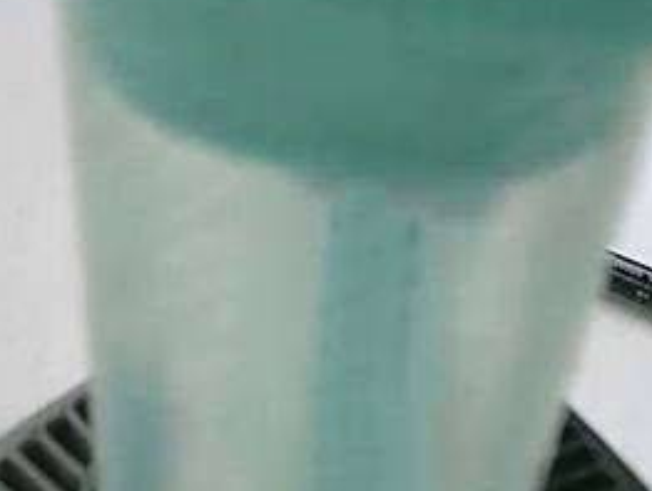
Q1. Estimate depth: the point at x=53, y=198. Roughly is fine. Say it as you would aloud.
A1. three hundred sixty-one millimetres

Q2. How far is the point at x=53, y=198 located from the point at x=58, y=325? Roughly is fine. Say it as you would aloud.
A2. fifty-nine millimetres

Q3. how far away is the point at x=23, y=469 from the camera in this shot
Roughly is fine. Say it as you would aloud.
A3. one hundred four millimetres

